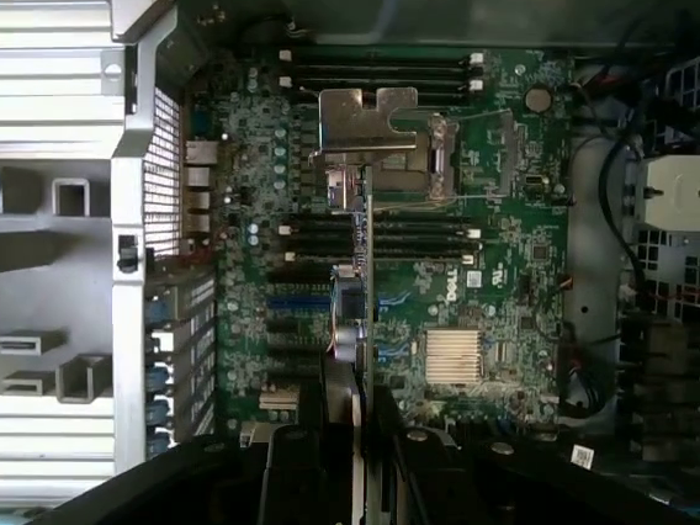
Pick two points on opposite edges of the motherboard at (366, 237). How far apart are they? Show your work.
Actual size ≈ 29.1 cm
Edges: (203, 242), (565, 231)
Size in pixels = √((565 − 203)² + (242 − 231)²) = 362 px
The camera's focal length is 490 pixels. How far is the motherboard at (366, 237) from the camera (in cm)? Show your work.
Depth = focal length × actual size / size in pixels = 490 × 29.1 / 362 = 39.4 cm
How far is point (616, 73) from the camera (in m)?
0.383
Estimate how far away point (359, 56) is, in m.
0.384
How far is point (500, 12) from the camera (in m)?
0.322
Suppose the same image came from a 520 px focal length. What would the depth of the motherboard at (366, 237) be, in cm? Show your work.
Depth = focal length × actual size / size in pixels = 520 × 29.1 / 362 = 41.8 cm
